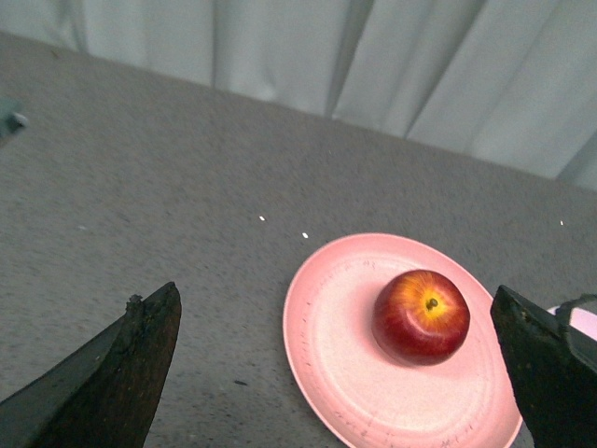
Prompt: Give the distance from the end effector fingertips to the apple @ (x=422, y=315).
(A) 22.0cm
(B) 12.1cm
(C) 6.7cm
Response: A

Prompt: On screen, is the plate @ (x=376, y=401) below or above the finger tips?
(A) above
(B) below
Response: B

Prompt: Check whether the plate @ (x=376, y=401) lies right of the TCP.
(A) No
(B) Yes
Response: B

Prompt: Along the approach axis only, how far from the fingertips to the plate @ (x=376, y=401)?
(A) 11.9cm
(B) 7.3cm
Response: A

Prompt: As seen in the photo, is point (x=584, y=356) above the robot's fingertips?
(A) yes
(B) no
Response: B

